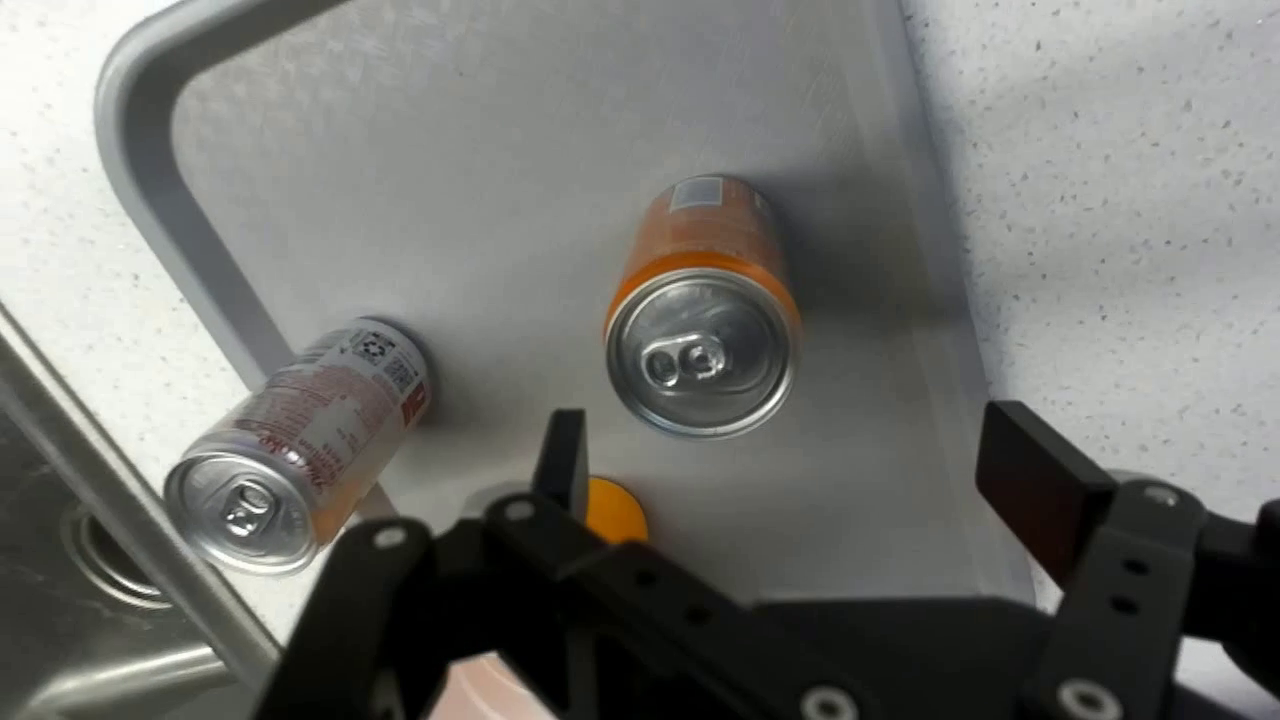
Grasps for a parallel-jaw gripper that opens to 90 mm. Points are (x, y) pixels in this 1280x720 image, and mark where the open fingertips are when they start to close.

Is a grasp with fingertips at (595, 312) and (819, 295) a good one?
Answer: Yes

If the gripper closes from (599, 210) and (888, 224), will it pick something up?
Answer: No

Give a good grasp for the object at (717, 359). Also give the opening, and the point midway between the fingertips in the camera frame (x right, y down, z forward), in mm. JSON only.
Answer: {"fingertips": [[582, 305], [829, 320]], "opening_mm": 77, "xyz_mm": [18, -12, 230]}

